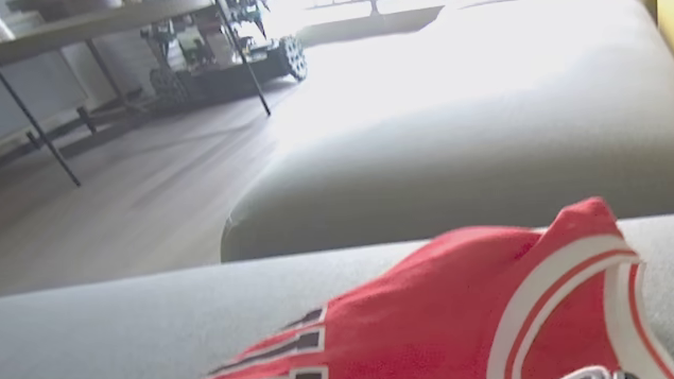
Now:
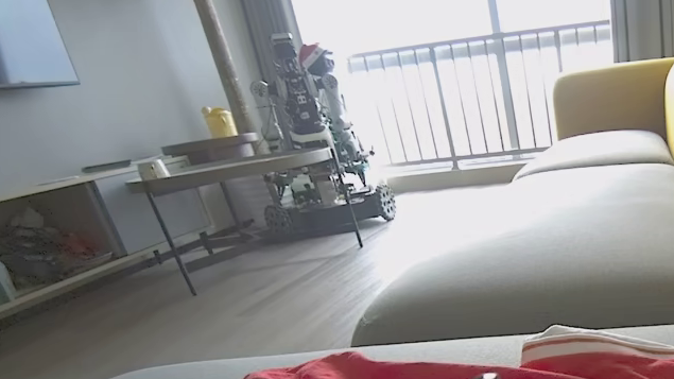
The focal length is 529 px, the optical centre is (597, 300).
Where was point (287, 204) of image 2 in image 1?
[176, 66]
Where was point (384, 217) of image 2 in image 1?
[295, 76]
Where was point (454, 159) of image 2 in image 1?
[372, 0]
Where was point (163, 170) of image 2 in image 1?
[6, 31]
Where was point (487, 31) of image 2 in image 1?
out of view
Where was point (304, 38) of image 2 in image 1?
out of view
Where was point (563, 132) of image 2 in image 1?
out of view
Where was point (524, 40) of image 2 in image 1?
out of view
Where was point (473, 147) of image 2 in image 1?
out of view
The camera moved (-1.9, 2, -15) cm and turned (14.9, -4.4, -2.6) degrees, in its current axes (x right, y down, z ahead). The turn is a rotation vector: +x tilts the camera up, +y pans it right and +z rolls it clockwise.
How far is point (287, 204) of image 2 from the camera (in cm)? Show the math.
Same point in image 1: (176, 66)
Lens distortion: too large to triangulate
Depth by eye ≈ 284.7 cm
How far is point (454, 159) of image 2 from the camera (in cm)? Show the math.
Same point in image 1: (372, 0)
Lens distortion: small
Without the rotation = (372, 0) rotated by (-14.9, 4.4, 2.6) degrees = (448, 159)
Disparity in x = 448 − 454 = -6 px, too small to triangulate
Depth by eye ≈ 380.4 cm
